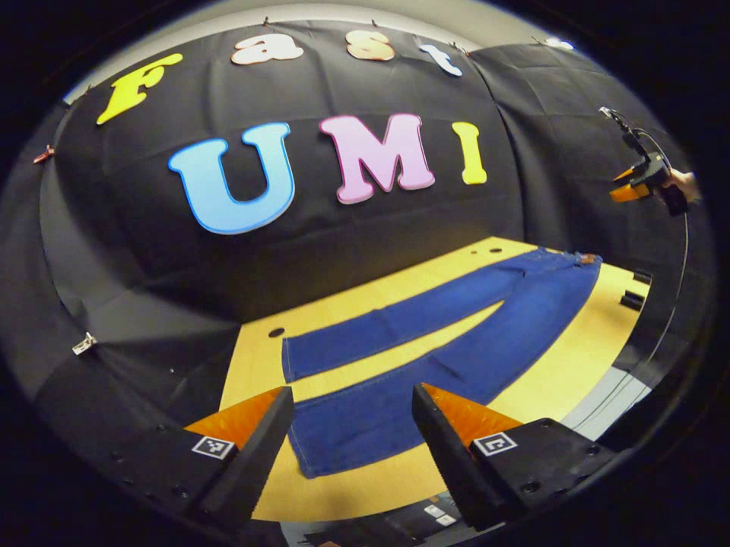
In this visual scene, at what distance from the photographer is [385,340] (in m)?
0.51

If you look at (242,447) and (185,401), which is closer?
(242,447)

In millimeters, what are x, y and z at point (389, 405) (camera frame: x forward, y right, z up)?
(328, 42, -233)

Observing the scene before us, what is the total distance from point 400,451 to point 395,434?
0.04m

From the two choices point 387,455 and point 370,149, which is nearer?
point 387,455

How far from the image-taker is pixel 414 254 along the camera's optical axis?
2.761 ft

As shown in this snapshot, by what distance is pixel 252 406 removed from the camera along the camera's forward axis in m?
0.10

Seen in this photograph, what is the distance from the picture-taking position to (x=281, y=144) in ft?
1.77

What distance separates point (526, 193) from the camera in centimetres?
95.2

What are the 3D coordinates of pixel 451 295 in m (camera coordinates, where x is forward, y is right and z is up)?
(0.618, 0.231, -0.067)

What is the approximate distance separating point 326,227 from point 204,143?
45.7cm

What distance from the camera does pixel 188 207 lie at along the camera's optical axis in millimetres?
489

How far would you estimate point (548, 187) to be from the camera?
0.84 meters

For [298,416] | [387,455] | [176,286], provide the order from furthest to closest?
1. [176,286]
2. [298,416]
3. [387,455]

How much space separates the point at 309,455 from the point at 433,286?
1.949ft

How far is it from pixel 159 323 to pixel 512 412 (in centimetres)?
84.5

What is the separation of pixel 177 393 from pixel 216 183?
671mm

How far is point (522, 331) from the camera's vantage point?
0.41 meters

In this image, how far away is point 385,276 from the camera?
0.83 metres

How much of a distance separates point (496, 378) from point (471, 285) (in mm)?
368

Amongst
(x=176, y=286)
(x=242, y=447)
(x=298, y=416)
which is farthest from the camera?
(x=176, y=286)

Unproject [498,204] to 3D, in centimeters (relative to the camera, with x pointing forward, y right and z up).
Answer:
(92.0, 59.1, 34.5)
